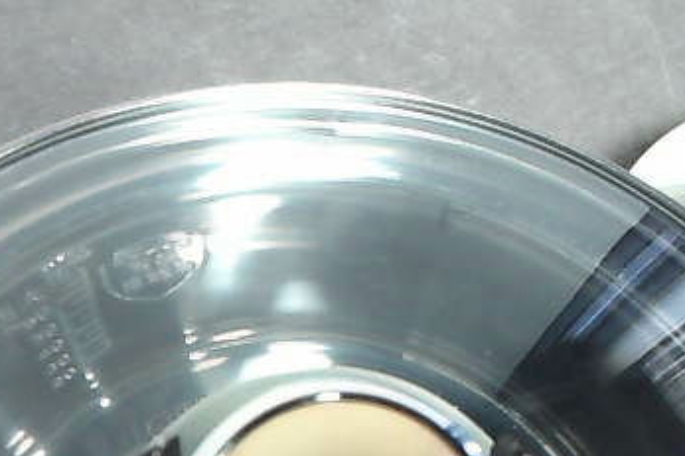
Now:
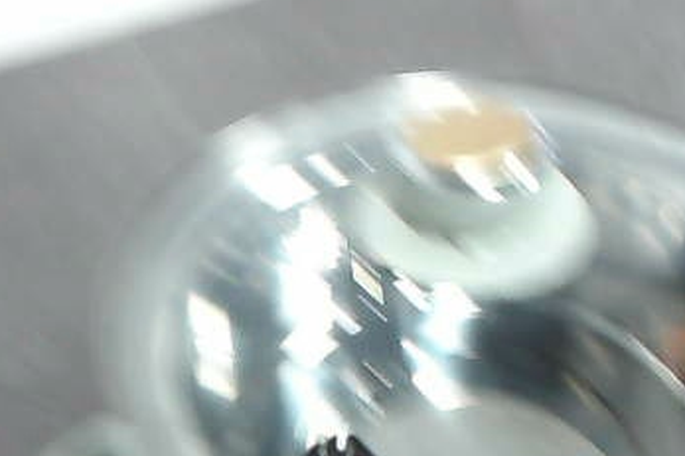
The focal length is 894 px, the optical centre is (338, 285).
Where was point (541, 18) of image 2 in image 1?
out of view
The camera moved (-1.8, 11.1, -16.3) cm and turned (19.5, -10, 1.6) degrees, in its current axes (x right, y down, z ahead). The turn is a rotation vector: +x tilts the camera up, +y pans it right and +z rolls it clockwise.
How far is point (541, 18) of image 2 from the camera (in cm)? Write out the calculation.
Match in image 1: out of view, so can't triangulate
Depth ≈ 71.5 cm
